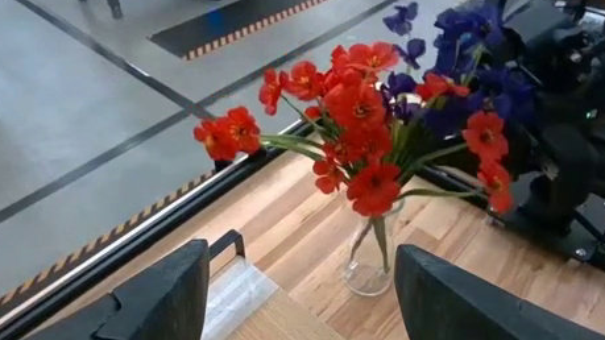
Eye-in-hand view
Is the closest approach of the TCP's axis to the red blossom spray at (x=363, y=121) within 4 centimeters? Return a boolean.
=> False
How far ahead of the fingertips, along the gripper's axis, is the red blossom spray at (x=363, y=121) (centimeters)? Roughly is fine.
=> 20
